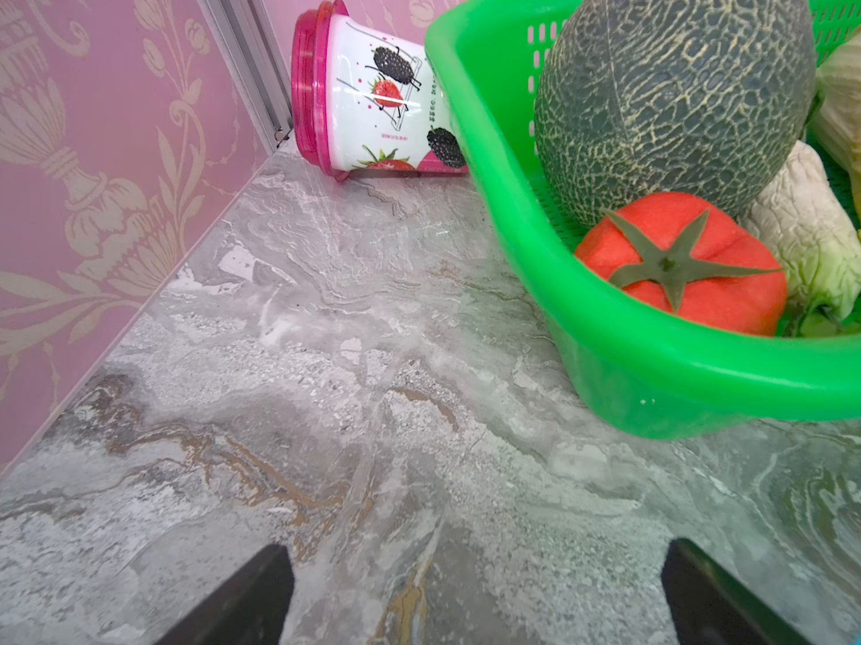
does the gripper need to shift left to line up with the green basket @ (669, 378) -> no
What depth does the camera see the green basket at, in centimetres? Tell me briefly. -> Estimated at 7.6 centimeters.
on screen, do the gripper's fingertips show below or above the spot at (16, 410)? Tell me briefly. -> In the photo, the gripper's fingertips are below the spot at (16, 410).
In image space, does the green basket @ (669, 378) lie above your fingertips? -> Yes.
